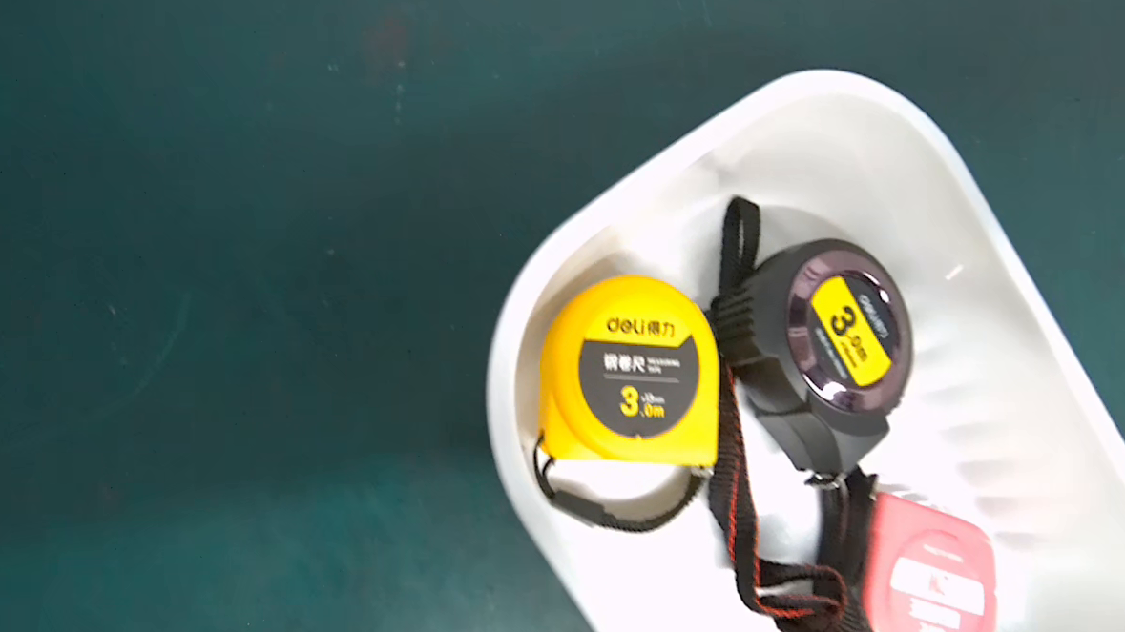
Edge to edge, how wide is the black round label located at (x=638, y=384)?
Roughly 2.6cm
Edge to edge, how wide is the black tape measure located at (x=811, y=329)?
Roughly 5.8cm
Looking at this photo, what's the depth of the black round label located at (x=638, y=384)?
Roughly 18.8cm
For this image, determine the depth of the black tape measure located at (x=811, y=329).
Roughly 19.7cm
